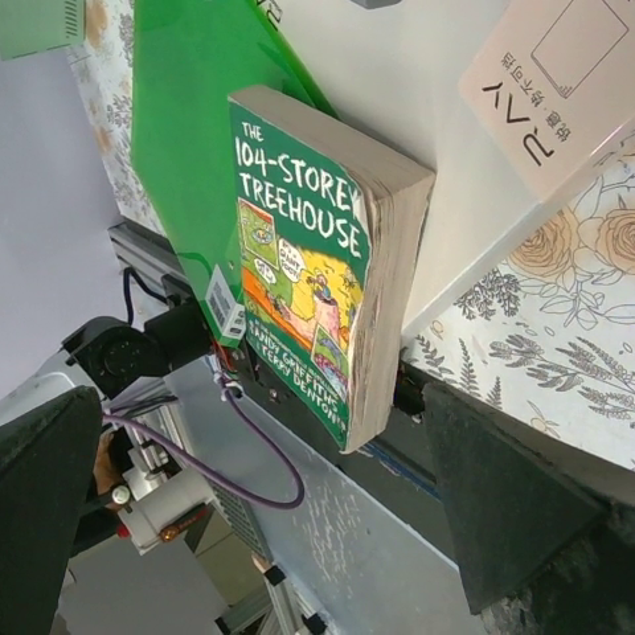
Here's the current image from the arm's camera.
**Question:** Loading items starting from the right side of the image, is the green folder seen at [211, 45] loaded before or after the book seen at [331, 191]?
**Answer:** after

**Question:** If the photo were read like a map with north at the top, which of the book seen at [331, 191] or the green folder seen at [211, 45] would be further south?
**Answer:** the book

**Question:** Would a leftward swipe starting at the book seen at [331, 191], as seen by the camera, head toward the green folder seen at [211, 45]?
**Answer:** yes

